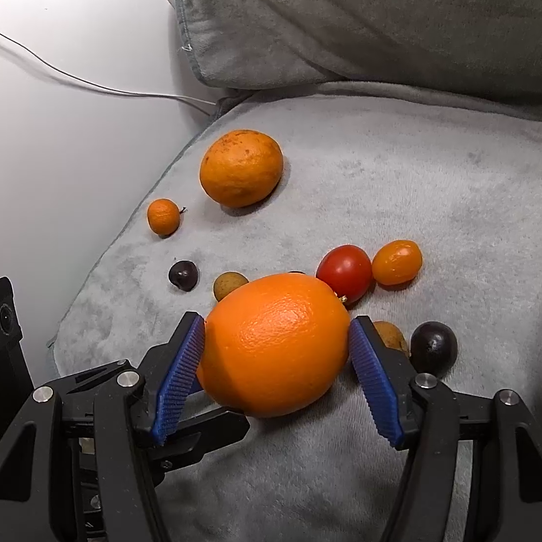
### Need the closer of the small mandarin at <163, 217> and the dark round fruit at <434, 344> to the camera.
the dark round fruit

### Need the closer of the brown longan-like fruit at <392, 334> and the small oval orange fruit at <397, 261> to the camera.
the brown longan-like fruit

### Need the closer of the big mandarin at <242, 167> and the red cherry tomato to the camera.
the red cherry tomato

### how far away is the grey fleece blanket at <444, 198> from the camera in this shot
17.1 centimeters

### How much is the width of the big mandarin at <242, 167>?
6.6 centimeters

